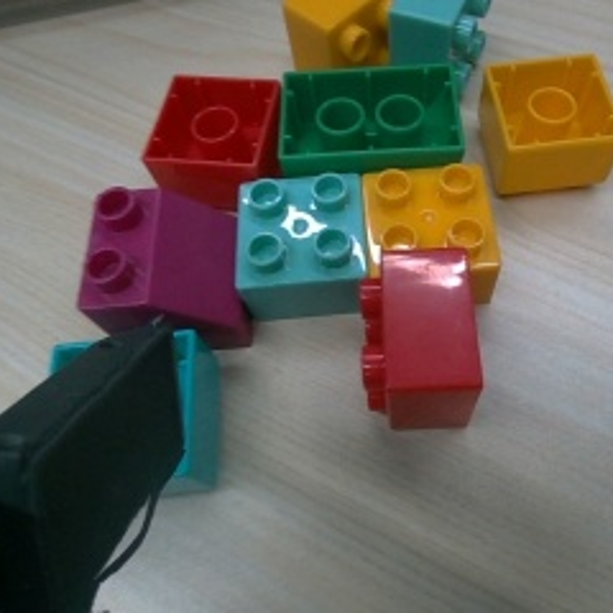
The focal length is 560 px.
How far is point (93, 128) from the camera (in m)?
0.182
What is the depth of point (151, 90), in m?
0.189
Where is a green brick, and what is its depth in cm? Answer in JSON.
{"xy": [374, 121], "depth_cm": 16.2}
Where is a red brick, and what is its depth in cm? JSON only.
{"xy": [422, 338], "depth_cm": 11.1}
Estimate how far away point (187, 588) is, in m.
0.121
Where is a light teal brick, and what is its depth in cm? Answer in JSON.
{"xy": [300, 243], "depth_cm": 13.6}
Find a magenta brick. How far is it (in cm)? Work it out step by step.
Position in the image: (154, 261)
Edges: (88, 254), (232, 275)
Span in the image = sqrt((232 - 88)^2 + (275 - 254)^2) = 146 px
True span: about 3.2 cm
Depth = focal length * true span / span in the image = 560 * 3.2 / 146 = 12.3 cm
